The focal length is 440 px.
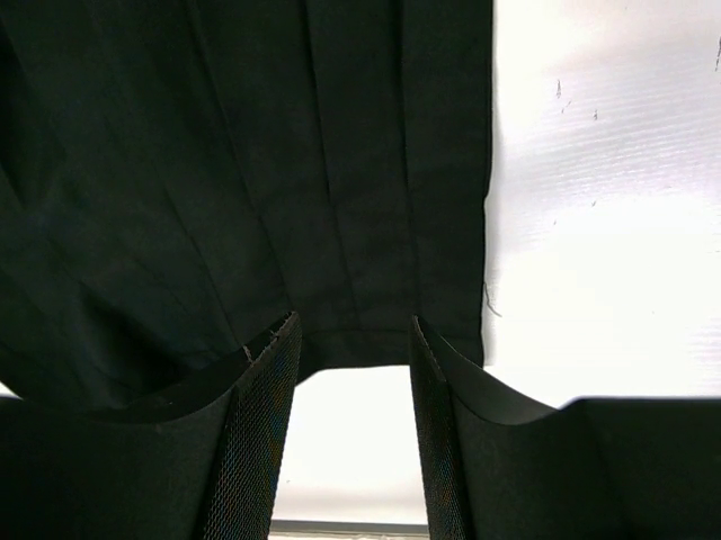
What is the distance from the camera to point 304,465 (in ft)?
1.24

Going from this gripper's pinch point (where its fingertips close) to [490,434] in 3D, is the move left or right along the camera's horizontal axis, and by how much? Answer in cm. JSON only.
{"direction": "right", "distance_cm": 1.9}

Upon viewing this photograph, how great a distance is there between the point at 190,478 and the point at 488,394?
5.2cm

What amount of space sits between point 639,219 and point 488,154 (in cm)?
9.1

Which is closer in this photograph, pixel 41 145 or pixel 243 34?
pixel 243 34

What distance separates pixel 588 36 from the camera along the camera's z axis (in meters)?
0.21

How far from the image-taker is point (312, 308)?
29.9 cm

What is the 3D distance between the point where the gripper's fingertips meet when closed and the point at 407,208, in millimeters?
122

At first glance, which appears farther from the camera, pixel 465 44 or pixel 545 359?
pixel 545 359

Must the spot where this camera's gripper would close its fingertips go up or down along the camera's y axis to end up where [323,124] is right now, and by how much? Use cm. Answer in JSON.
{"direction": "up", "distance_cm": 9.5}

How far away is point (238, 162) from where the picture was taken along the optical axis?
0.829 ft

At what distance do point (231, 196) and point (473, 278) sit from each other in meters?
0.15

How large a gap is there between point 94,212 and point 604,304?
32.1 centimetres

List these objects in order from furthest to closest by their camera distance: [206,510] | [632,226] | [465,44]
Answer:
[632,226], [465,44], [206,510]

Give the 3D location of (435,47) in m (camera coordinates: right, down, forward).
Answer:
(0.032, -0.109, 0.218)

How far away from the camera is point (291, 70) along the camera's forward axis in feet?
0.74

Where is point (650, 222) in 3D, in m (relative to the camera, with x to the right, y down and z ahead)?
(0.154, -0.025, 0.241)

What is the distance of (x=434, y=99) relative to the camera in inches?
9.01

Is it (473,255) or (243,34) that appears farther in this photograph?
(473,255)

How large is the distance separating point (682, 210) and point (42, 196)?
374 mm

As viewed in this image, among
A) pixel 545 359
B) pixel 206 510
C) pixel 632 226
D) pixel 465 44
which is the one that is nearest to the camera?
pixel 206 510

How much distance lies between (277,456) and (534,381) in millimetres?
230

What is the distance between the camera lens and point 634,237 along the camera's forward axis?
0.807 feet

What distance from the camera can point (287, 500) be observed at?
1.318 ft

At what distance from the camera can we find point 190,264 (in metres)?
0.29

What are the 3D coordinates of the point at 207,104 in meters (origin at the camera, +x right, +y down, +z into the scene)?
(-0.089, -0.089, 0.240)

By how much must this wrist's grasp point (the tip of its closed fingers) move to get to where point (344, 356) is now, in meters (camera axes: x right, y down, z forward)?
(-0.013, 0.044, 0.164)
